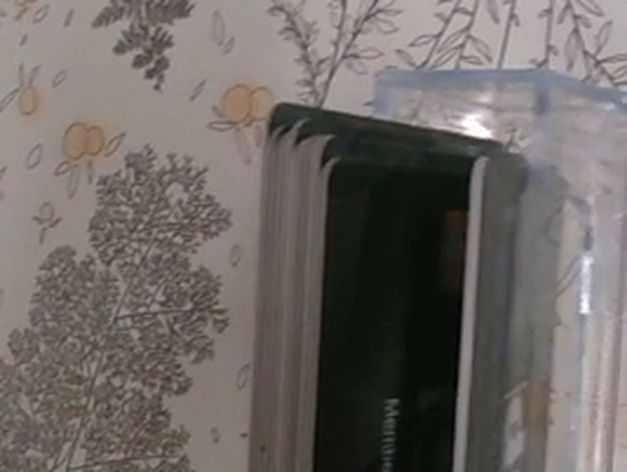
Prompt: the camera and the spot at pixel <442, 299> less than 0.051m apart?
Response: No.

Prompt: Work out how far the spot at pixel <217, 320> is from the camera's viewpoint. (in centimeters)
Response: 25.5

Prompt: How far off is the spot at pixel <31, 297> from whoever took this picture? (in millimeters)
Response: 291

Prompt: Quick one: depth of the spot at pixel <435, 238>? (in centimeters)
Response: 11.5

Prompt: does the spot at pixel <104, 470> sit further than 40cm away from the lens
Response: No.

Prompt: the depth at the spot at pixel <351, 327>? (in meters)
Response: 0.105

